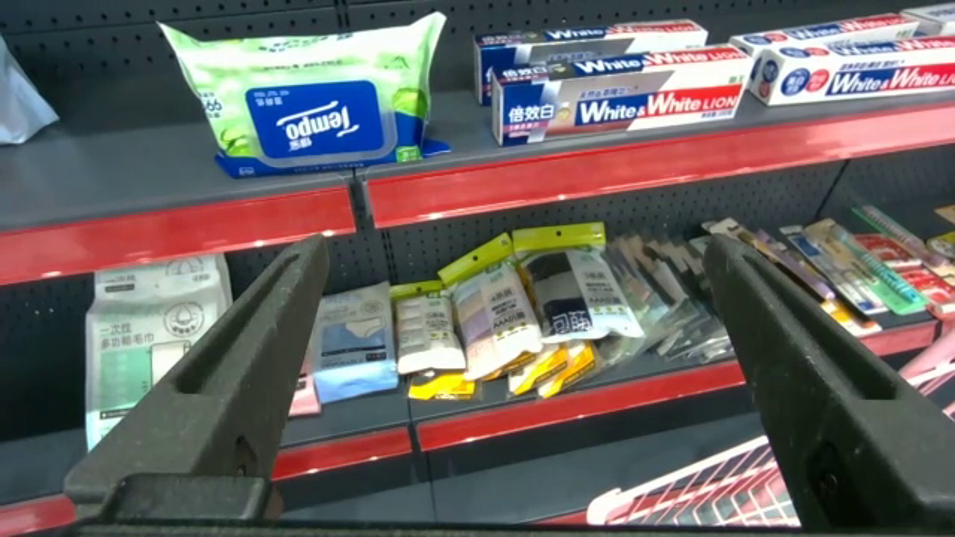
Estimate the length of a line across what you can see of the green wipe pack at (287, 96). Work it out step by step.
Actual size ≈ 16.8 cm
Opposite edges: (200, 100), (427, 92)
Size in pixels = sqrt((427 - 200)^2 + (100 - 92)^2) = 227 px
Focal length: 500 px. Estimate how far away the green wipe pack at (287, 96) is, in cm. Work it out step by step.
Depth = focal length * actual size / size in pixels = 500 * 16.8 / 227 = 37.0 cm
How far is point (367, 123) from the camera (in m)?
0.39
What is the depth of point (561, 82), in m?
0.40
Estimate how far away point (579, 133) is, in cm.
43.7
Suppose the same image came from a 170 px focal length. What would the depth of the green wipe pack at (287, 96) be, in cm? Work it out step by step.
Depth = focal length * actual size / size in pixels = 170 * 16.8 / 227 = 12.6 cm
